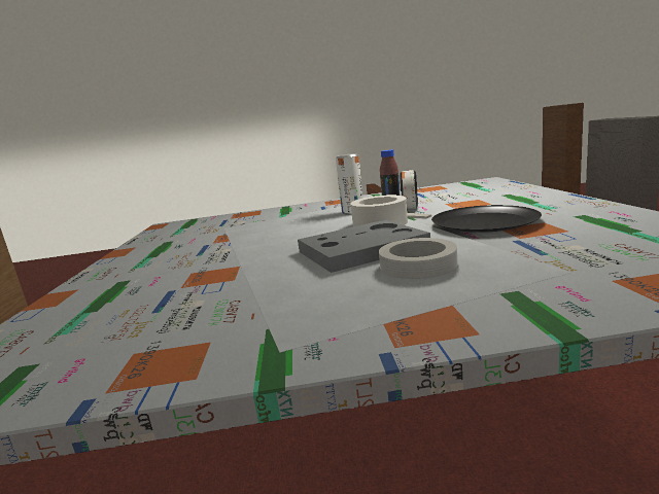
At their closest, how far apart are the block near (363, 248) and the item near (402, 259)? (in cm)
0.5
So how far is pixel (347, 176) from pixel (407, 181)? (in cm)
13.3
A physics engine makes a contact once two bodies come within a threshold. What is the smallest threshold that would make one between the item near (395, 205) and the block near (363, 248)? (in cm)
1.0
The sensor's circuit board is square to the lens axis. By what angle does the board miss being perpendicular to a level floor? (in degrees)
16
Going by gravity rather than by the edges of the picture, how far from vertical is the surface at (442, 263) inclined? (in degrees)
0
